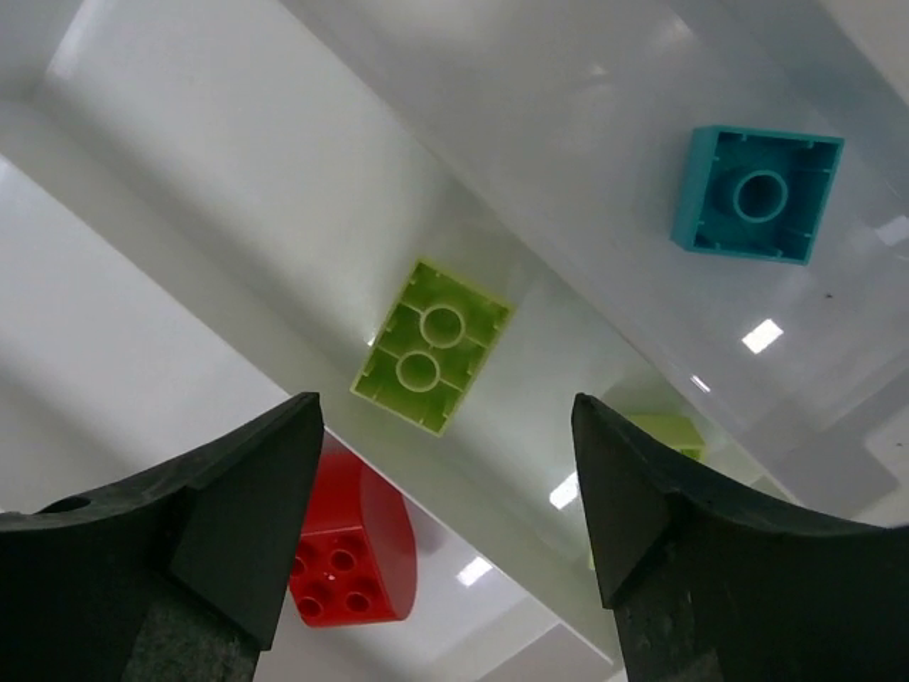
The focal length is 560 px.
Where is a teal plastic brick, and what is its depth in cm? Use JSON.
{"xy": [756, 188], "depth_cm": 14.6}
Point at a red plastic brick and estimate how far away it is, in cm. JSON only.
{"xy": [355, 564], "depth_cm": 16.7}
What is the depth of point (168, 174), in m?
0.17
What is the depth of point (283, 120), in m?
0.17
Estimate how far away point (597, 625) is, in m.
0.19
